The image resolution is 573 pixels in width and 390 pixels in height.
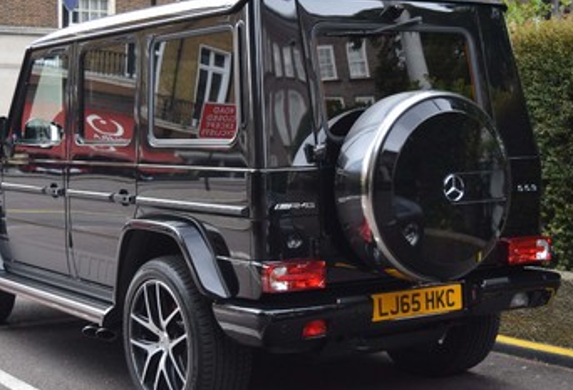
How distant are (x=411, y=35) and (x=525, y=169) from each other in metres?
1.01

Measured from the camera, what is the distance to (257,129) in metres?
4.67

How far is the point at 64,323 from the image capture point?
7871mm

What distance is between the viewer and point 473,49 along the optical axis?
5.49 m

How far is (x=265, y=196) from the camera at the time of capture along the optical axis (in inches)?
181

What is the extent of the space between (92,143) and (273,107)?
1.71 metres

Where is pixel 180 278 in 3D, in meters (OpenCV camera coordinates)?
(-0.54, 0.42, 4.96)

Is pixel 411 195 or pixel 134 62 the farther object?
pixel 134 62

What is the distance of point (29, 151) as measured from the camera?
6.72 m

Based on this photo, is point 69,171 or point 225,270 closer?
point 225,270

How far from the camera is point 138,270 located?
539 centimetres

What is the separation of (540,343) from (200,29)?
3.35m

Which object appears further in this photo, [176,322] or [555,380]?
[555,380]

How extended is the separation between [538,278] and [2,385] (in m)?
3.21

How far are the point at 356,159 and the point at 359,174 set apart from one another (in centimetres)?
8

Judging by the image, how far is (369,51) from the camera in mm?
5052

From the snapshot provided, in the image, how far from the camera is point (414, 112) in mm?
4681

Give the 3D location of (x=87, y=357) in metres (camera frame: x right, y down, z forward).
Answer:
(-1.37, 1.12, 6.72)

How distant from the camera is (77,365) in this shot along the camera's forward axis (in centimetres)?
648

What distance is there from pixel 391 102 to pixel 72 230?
2.41m

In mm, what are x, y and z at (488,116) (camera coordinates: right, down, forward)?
(1049, -412, 5209)
